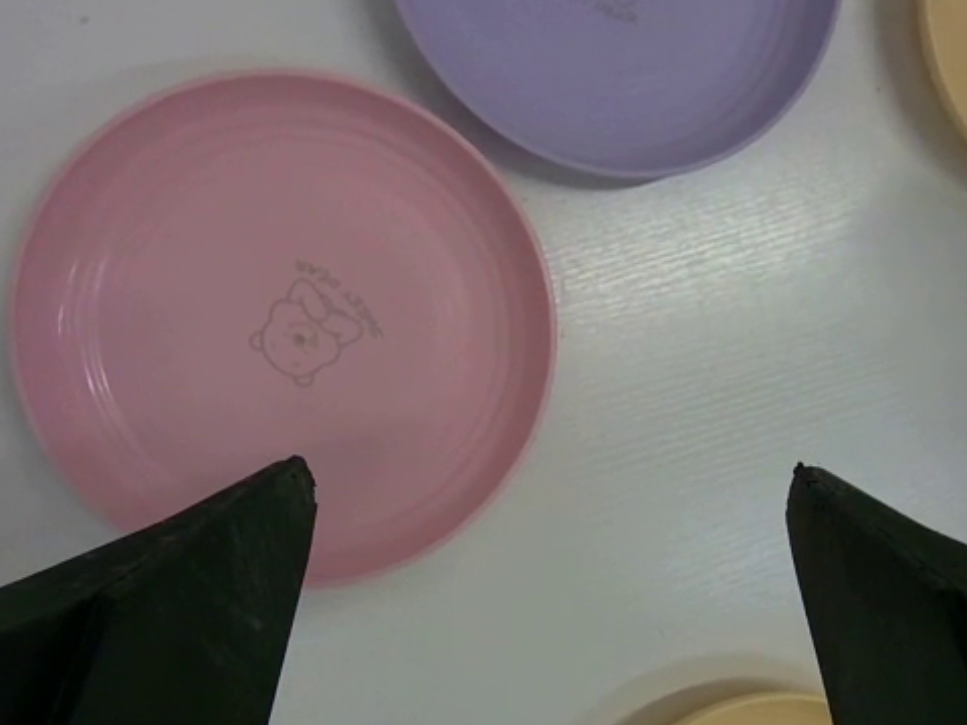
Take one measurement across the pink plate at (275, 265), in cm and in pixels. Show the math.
Physical size ~ 19.7 cm
Edges: (26, 244), (546, 396)
Size in pixels = sqrt((546 - 26)**2 + (396 - 244)**2) = 542 px
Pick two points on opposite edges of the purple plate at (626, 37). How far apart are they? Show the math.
Physical size ~ 17.7 cm
Edges: (416, 39), (826, 39)
Size in pixels = 826 - 416 = 410 px
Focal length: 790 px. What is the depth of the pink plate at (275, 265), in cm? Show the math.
Depth = focal length * physical size / size in pixels = 790 * 19.7 / 542 = 28.7 cm
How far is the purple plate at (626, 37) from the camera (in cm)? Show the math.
Depth = focal length * physical size / size in pixels = 790 * 17.7 / 410 = 34.1 cm
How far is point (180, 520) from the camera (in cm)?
11.0
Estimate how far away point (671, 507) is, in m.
0.37
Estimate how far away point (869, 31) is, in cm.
37.5
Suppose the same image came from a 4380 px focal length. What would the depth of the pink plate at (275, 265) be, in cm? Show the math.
Depth = focal length * physical size / size in pixels = 4380 * 19.7 / 542 = 159.2 cm
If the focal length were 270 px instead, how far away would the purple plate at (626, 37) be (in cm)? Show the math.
Depth = focal length * physical size / size in pixels = 270 * 17.7 / 410 = 11.7 cm
